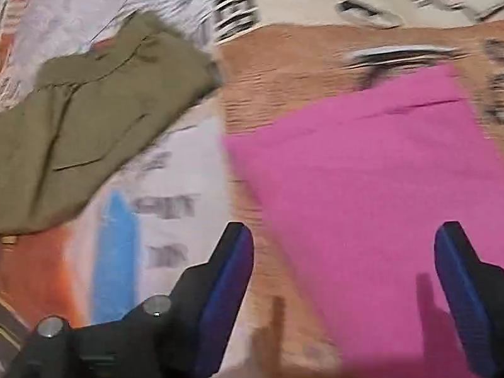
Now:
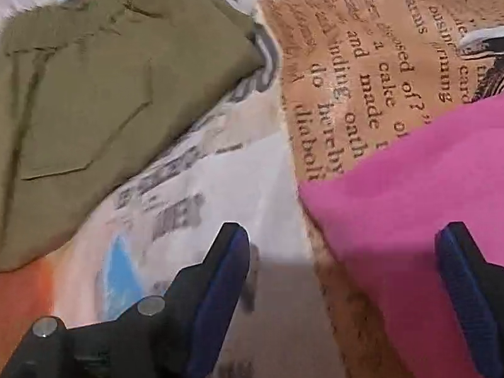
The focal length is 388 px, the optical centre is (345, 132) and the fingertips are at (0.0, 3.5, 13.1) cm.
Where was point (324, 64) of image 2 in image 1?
[248, 77]
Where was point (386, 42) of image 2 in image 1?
[294, 63]
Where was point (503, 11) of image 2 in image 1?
[399, 37]
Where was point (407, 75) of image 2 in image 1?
[302, 81]
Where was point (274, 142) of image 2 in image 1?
[213, 121]
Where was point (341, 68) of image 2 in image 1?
[259, 79]
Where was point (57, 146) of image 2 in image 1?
[80, 146]
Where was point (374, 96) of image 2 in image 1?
[278, 94]
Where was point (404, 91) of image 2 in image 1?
[298, 91]
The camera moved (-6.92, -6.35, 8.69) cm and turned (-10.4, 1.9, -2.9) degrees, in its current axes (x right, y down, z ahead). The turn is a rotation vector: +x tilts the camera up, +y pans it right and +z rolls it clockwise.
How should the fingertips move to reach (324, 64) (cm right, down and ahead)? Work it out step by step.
In image 1: (248, 77)
Lens distortion: small
Without the rotation = (248, 77) rotated by (10.4, -1.9, 2.9) degrees = (234, -4)
Shift in x = 234 - 324 = -90 px
Pixels from centre = 234 - 345 = -111 px
Depth = (focal length * move right - pixels from centre * move ahead) / shift = (388 * (-6.92) - (-111) * 8.69) / (-90) = (-2684.96 - (-964.59)) / (-90) = -1720.37 / (-90) = 19.1 cm
Right of the camera = (x - centre x) * depth / focal length = (324 - 345) * 19.1 / 388 = -1.0 cm
Down from the camera = (y - centre y) * depth / focal length = (64 - 132) * 19.1 / 388 = -3.3 cm
From the fingertips = (right, down, depth) - fingertips = (-1.0, -3.3, 19.1) - (0.0, 3.5, 13.1) = (-1.0, -6.8, 6.0) cm
Between the fingers? no
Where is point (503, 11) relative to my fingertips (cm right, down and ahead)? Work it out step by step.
In image 1: (399, 37)
Lens distortion: too large to triangulate
Depth by eye ~ 23.8 cm
Right of the camera ~ 10.7 cm
Down from the camera ~ -8.2 cm
From the fingertips = (right, down, depth) - fingertips = (10.7, -8.2, 23.8) - (0.0, 3.5, 13.1) = (10.7, -11.7, 10.7) cm
Between the fingers? no
